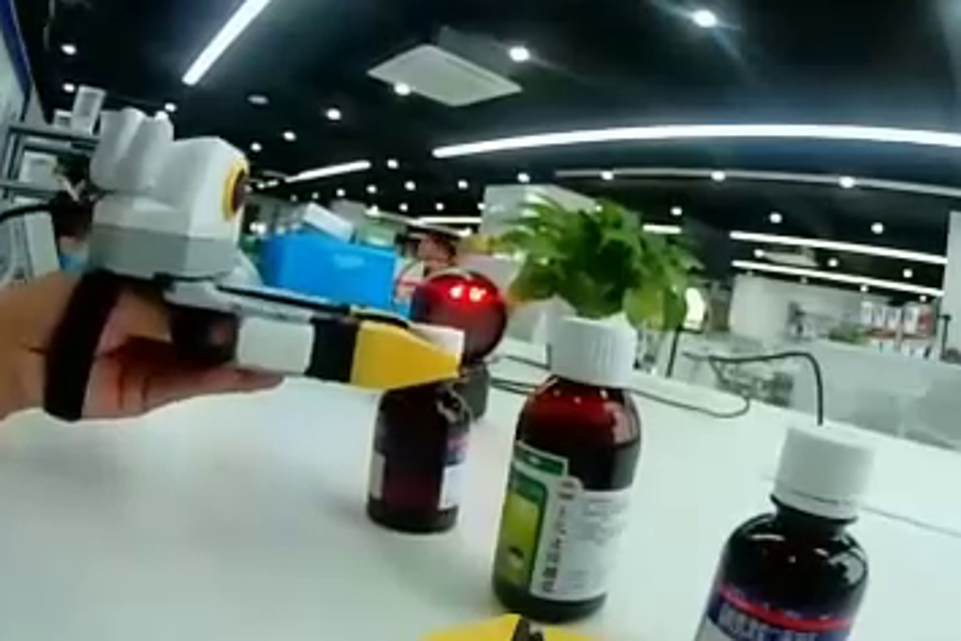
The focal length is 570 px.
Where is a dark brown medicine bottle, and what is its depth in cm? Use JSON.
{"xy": [574, 452], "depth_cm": 19.7}
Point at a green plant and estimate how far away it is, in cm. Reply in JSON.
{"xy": [598, 262], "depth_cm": 92.4}
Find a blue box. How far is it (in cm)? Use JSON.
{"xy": [316, 264], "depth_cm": 70.0}
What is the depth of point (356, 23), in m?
3.46
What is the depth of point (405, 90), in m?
4.35
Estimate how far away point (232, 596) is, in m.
0.17
